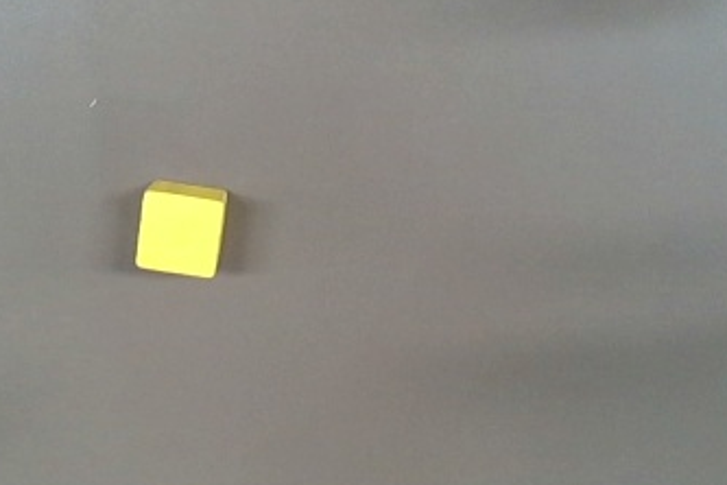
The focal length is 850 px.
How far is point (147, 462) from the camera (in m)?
0.606
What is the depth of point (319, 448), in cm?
60.4
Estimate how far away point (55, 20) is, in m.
0.542
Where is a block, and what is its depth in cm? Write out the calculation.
Position in the image: (177, 228)
Edge pixels: (175, 273), (187, 184)
Apparent size = √((187 − 175)² + (273 − 184)²) = 90 px
True size ≈ 5.6 cm
Depth = focal length × true size / apparent size = 850 × 5.6 / 90 = 52.9 cm
